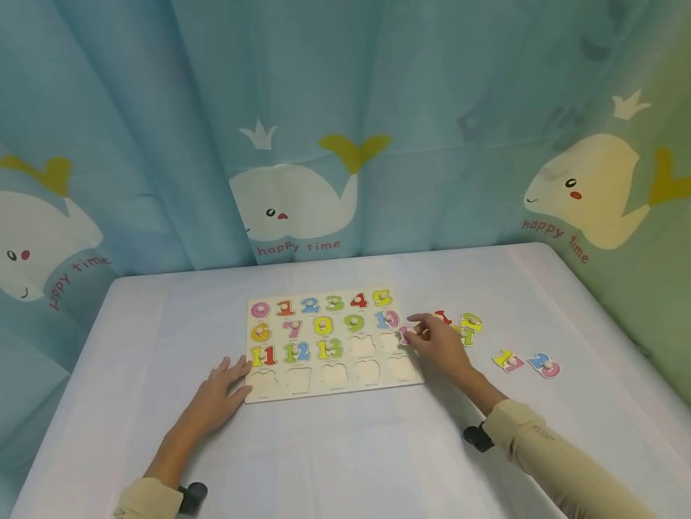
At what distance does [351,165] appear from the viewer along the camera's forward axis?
58.3cm

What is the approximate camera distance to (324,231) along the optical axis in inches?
27.28

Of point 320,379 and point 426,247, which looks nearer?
point 320,379

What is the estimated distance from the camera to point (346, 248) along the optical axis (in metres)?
0.755

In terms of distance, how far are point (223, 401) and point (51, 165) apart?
480mm

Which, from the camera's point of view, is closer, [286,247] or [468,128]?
[468,128]

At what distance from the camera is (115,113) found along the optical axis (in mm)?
443

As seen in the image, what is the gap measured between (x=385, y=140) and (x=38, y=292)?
67.2 centimetres

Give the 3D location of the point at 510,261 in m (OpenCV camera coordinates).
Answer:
(0.363, 0.004, 0.784)

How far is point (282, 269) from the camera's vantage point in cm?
74.1

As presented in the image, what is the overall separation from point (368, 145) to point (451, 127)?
0.133 m

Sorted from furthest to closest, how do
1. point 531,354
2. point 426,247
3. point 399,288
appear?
point 426,247 → point 399,288 → point 531,354

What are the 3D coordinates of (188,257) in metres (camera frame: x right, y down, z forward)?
(-0.330, -0.005, 0.690)

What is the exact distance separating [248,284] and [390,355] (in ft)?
1.068

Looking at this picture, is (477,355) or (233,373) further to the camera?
(477,355)

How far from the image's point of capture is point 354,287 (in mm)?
709

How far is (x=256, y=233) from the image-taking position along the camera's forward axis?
2.128 ft

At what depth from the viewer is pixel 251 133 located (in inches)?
18.48

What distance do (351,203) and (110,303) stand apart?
52.9cm

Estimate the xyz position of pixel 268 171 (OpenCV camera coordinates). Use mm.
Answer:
(-124, -156, 534)

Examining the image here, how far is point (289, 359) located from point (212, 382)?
0.449ft

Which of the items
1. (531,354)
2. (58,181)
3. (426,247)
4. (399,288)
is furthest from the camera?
(426,247)

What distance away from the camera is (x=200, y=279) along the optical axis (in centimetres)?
70.7
